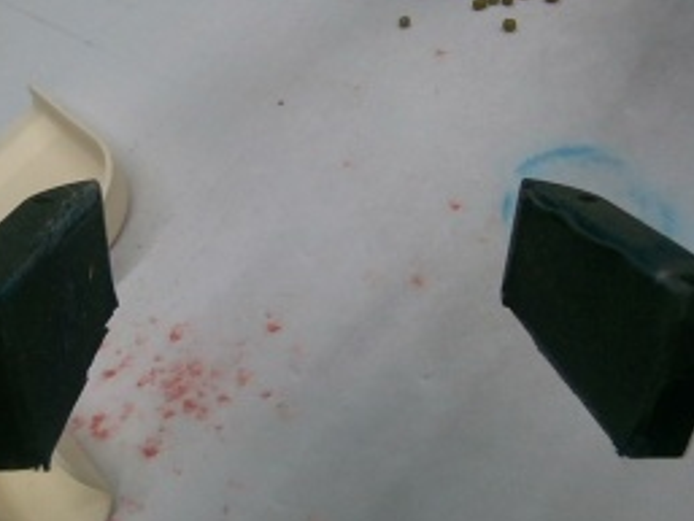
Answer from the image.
- For this photo, is the surface at x=66, y=508 or the surface at x=371, y=141 closer to the camera? Use a full sentence.
- Between the surface at x=66, y=508 and the surface at x=371, y=141, the one closer to the camera is the surface at x=66, y=508.
- How far back from the lens is the surface at x=668, y=14? Roughly is fine. Use a full sentence.
- The surface at x=668, y=14 has a depth from the camera of 0.22 metres.
- Find the distance between the surface at x=571, y=298 and the camera. Roughly is fine. Use a full sentence.
- The estimated depth of the surface at x=571, y=298 from the camera is 0.10 metres.
- closer to camera: the surface at x=322, y=193 or the surface at x=233, y=449? Use a full sentence.
- Weighing the surface at x=322, y=193 against the surface at x=233, y=449 for camera distance, the nearer is the surface at x=233, y=449.
- Can you tell how far the surface at x=120, y=484 is from the camera? Roughly is fine. Use a full sentence.
- The surface at x=120, y=484 appears at a camera distance of 0.16 metres.
